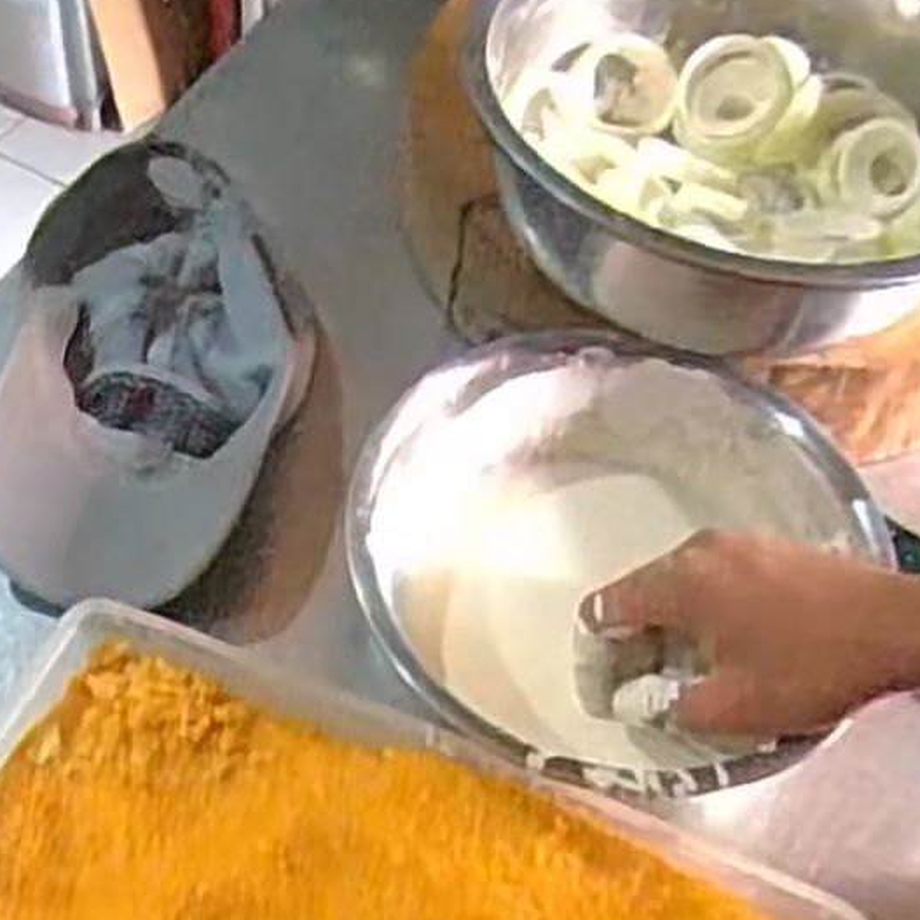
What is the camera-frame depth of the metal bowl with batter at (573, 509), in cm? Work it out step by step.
Edges: (347, 557), (894, 557)
Real span across the line of sight ≈ 25.1 cm
Apparent span = 894 − 347 = 547 px
Focal length ≈ 1360 px
Depth = focal length × real span / apparent span = 1360 × 25.1 / 547 = 62.4 cm
